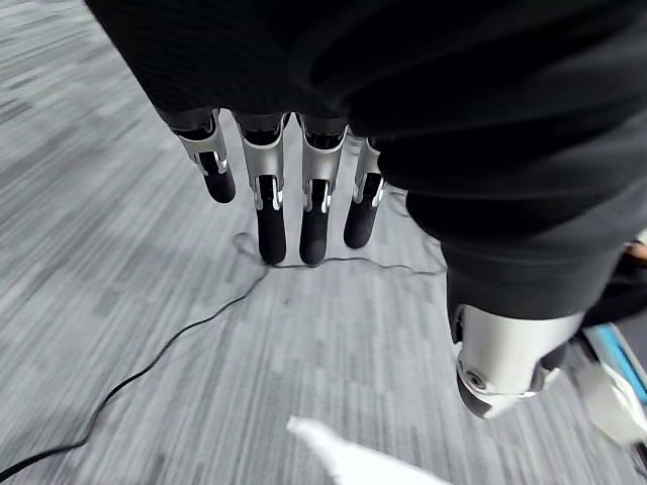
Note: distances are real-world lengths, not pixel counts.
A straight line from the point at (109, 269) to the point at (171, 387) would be 12 inches long.
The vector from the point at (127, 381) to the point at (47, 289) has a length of 10 inches.
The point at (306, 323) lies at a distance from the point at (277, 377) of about 6 inches.
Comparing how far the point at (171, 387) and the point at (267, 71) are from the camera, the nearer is the point at (267, 71).
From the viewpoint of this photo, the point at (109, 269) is 26 inches away.
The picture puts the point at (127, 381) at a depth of 22 inches.
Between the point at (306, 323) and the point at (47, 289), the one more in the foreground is the point at (47, 289).
